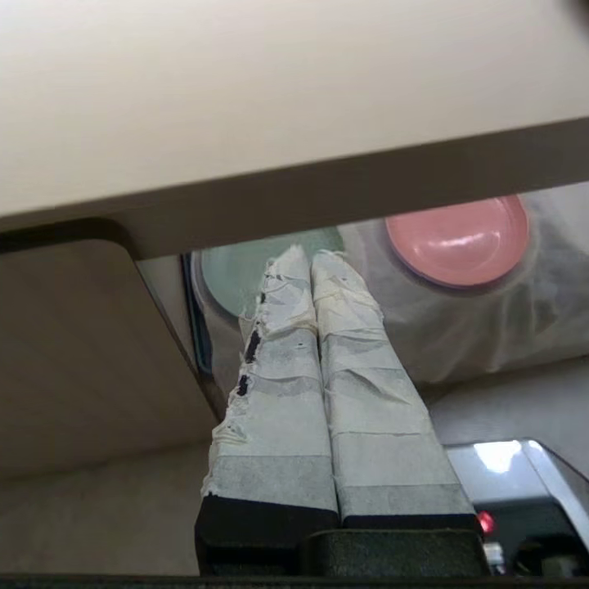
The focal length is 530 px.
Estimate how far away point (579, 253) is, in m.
0.735
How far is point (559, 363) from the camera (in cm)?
115.4
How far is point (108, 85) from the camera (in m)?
0.326
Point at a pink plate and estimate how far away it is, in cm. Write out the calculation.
Position in the image: (458, 242)
Endpoints: (399, 257), (529, 234)
Span in pixels = sqrt((529 - 399)**2 + (257 - 234)**2) = 132 px
Physical span ~ 18.1 cm
Distance from the camera = focal length * physical span / span in pixels = 530 * 18.1 / 132 = 72.7 cm
